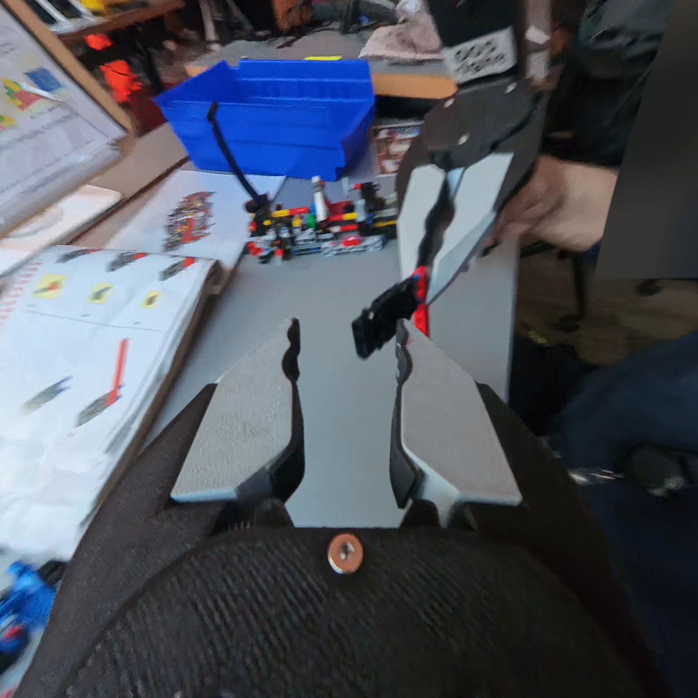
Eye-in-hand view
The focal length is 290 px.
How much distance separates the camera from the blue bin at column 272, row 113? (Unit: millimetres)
409

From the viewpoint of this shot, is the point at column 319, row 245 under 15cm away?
No

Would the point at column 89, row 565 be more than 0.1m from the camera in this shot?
No

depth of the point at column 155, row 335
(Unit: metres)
0.28

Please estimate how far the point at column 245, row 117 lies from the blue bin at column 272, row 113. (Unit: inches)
2

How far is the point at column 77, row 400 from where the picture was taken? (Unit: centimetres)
26

